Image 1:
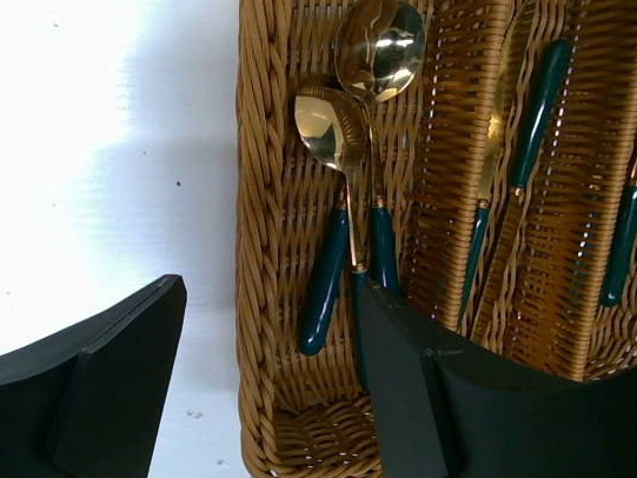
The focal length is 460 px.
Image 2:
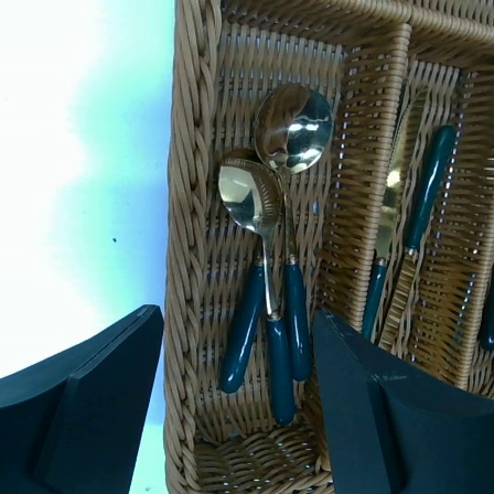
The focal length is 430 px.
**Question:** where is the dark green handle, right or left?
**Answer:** right

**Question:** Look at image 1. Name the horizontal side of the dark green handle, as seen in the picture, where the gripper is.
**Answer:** left

